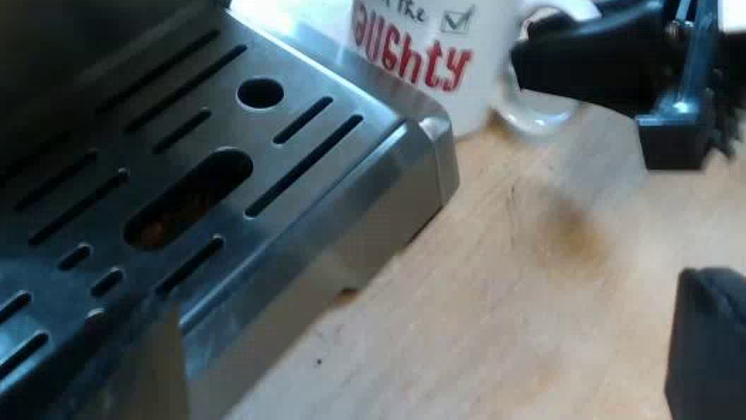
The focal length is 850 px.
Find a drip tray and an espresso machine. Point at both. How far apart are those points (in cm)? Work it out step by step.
Drip tray: pixel (212, 173), depth ≈ 32.2 cm
Espresso machine: pixel (171, 177), depth ≈ 31.3 cm
Difference in the image plane ≈ 1.3 cm
Depth difference = 32.2 − 31.3 = 0.9 cm
Straight-line distance = √(difference in the image plane² + depth difference²) = √(1.3² + 0.9²) = 1.6 cm
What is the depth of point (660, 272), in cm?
37.8
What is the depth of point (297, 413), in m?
0.318
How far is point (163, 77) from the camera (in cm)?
34.7
